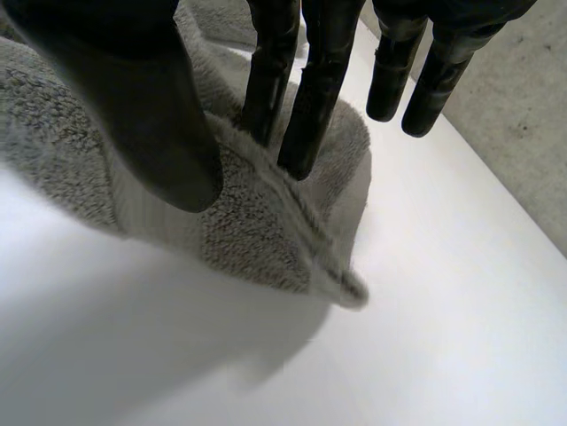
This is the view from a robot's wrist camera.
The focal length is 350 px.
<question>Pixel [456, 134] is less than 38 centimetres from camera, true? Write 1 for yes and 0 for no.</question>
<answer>0</answer>
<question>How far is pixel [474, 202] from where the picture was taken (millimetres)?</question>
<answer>473</answer>
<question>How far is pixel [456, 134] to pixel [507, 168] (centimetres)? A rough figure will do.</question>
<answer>10</answer>
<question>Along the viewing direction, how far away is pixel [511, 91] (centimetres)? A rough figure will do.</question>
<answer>56</answer>
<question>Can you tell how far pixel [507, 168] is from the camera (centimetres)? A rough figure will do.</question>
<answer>58</answer>
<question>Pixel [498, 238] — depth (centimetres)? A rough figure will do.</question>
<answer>44</answer>
